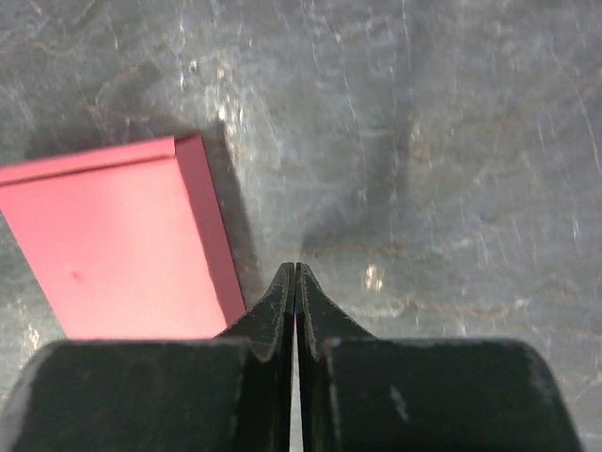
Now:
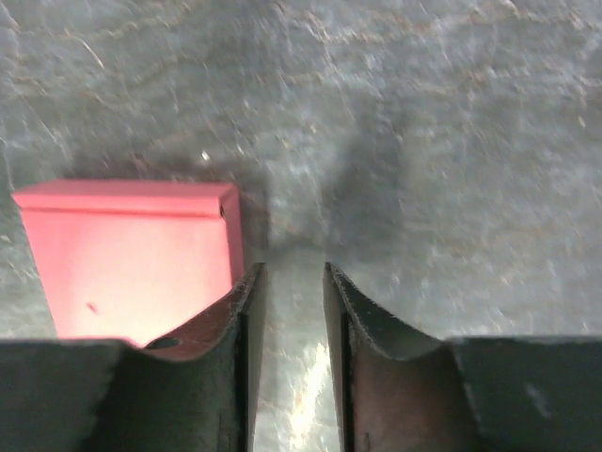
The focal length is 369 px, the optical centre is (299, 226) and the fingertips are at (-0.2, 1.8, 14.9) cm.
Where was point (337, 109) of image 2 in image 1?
[269, 17]
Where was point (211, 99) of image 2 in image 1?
[147, 29]
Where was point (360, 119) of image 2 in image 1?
[294, 23]
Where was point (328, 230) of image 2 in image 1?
[283, 150]
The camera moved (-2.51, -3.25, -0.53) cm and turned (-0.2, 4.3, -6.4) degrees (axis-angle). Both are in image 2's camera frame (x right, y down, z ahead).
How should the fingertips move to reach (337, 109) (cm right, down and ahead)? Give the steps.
In image 1: (269, 17)
Lens distortion: small
With the camera's turn undone = (269, 17) rotated by (0.2, -4.3, 6.4) degrees = (265, 10)
Parallax in y = 10 - 109 = -99 px
Pixels from centre = 10 - 226 = -216 px
Depth = (focal length × move down - pixels from centre × move ahead) / parallax = (369 × (-3.25) - (-216) × (-0.53)) / (-99) = (-1199.25 - 114.48) / (-99) = -1313.73 / (-99) = 13.3 cm
Right of the camera = (x - centre x) × depth / focal length = (337 - 299) × 13.3 / 369 = 1.4 cm
Down from the camera = (y - centre y) × depth / focal length = (109 - 226) × 13.3 / 369 = -4.2 cm
From the fingertips = (right, down, depth) - fingertips = (1.4, -4.2, 13.3) - (-0.2, 1.8, 14.9) = (1.6, -6.0, -1.6) cm
Is that point where the fingertips would close? no
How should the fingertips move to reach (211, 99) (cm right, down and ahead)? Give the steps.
In image 1: (147, 29)
Lens distortion: small
With the camera's turn undone = (147, 29) rotated by (0.2, -4.3, 6.4) degrees = (137, 3)
Parallax in y = 3 - 99 = -96 px
Pixels from centre = 3 - 226 = -223 px
Depth = (focal length × move down - pixels from centre × move ahead) / parallax = (369 × (-3.25) - (-223) × (-0.53)) / (-96) = (-1199.25 - 118.19) / (-96) = -1317.44 / (-96) = 13.7 cm
Right of the camera = (x - centre x) × depth / focal length = (211 - 299) × 13.7 / 369 = -3.3 cm
Down from the camera = (y - centre y) × depth / focal length = (99 - 226) × 13.7 / 369 = -4.7 cm
From the fingertips = (right, down, depth) - fingertips = (-3.3, -4.7, 13.7) - (-0.2, 1.8, 14.9) = (-3.1, -6.5, -1.2) cm
Is that point where the fingertips would close? no
